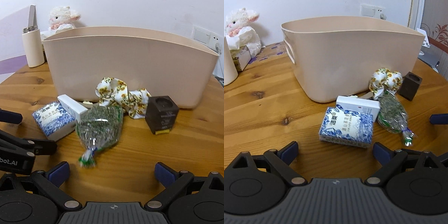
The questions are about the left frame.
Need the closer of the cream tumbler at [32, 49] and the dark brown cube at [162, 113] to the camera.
The dark brown cube is in front.
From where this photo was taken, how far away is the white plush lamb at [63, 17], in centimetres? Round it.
The camera is 41 cm from the white plush lamb at [63, 17].
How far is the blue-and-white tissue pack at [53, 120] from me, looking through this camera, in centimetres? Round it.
Close to 18 cm.
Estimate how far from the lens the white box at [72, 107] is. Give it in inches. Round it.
7 in from the camera.
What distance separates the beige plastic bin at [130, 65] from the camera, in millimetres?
Somewhere near 171 mm.
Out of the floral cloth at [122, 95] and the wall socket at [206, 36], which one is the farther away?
The wall socket lies farther out.
